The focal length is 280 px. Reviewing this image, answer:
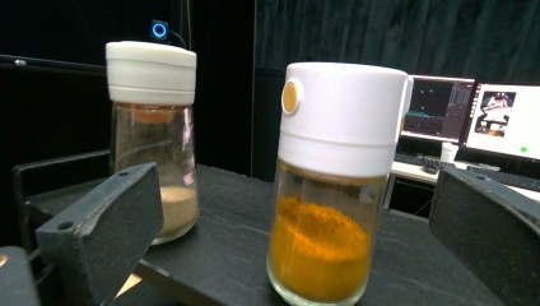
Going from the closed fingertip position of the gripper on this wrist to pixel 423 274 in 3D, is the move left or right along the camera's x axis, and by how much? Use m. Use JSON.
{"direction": "right", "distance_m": 0.097}

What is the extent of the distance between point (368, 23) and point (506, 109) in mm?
1538

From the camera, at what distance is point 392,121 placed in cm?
12.3

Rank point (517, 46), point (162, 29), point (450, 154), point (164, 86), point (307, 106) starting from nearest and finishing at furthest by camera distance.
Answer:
point (307, 106), point (164, 86), point (162, 29), point (450, 154), point (517, 46)

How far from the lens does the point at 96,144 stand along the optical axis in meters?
1.053

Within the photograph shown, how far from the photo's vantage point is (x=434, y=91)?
1727 mm

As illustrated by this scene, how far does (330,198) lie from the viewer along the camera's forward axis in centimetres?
12.7

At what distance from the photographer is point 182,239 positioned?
20.3cm

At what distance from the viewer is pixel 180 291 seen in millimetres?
163

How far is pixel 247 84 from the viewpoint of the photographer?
1438 mm

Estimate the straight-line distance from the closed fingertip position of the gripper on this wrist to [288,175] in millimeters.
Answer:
23

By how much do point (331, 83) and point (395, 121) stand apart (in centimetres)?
3.6

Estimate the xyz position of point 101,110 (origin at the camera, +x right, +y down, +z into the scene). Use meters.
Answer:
(-0.640, -0.162, 1.047)

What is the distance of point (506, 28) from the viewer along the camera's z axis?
2159 mm

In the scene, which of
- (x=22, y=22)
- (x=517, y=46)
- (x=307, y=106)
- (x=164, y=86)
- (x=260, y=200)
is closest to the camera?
(x=307, y=106)

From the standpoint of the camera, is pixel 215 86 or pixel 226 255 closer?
pixel 226 255

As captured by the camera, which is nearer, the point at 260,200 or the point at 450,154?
the point at 260,200

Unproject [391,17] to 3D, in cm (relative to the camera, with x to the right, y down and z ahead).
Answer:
(112.9, -125.3, 254.4)

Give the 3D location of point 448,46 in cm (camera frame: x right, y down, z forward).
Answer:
(154.0, -91.2, 235.8)

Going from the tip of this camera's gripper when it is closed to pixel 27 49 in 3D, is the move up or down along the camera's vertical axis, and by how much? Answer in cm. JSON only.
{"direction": "up", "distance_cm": 31.4}

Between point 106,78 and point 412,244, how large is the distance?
114.8 centimetres

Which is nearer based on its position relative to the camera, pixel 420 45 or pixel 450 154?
pixel 450 154

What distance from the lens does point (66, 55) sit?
91.0cm

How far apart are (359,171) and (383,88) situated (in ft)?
0.120

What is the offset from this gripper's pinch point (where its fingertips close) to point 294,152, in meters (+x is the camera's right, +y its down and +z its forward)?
(0.003, -0.007, 0.018)

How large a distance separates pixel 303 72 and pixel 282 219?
0.074 m

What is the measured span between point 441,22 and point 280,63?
1565 mm
